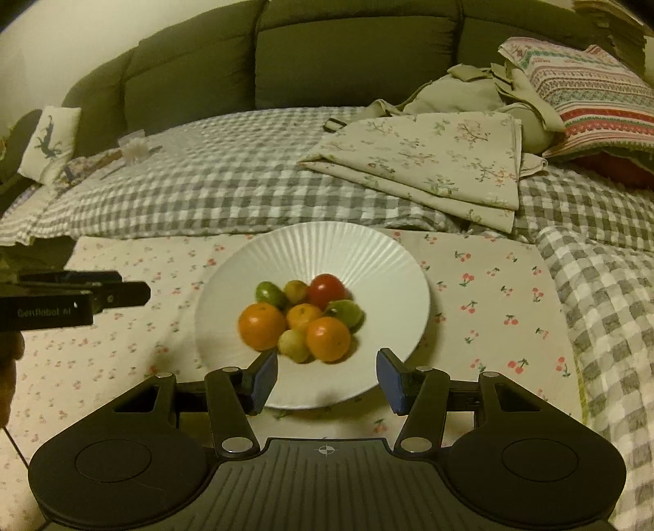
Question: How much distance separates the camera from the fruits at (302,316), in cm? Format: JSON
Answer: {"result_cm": 25.5}

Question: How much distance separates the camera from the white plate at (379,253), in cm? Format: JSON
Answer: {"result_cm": 29.8}

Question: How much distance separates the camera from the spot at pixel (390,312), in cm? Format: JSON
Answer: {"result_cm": 25.8}

